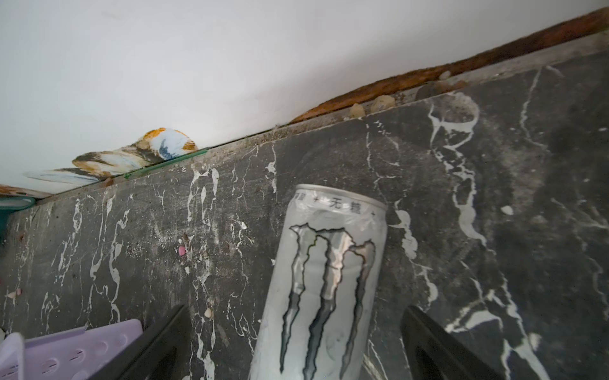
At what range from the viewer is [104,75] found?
153 millimetres

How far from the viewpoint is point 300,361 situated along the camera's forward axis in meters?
0.095

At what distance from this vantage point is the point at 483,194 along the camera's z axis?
0.430 feet

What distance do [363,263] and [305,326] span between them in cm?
3.8

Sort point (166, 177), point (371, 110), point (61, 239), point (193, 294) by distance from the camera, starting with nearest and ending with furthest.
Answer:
point (371, 110), point (193, 294), point (166, 177), point (61, 239)

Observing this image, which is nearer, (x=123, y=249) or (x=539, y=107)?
(x=539, y=107)

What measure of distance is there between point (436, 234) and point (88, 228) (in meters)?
0.408

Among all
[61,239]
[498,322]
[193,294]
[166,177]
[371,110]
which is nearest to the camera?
[498,322]

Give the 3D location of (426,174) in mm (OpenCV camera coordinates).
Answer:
(79, -10, 144)

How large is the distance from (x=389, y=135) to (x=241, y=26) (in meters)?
0.116

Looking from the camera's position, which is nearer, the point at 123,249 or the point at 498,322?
the point at 498,322

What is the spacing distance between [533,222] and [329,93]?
153 millimetres

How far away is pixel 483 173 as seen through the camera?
133mm

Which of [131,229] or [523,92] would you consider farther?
[131,229]

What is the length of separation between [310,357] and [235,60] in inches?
6.74

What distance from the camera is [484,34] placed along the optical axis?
0.145 metres

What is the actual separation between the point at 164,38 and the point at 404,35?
0.150m

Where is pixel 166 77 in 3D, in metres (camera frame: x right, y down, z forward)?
(-0.105, -0.079, 0.159)

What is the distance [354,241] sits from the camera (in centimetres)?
10.0

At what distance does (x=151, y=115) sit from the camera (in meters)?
0.202

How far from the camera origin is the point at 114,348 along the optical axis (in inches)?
6.89

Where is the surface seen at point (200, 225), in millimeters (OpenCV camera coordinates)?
(-104, 33, 208)

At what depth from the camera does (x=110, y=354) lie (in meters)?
0.170
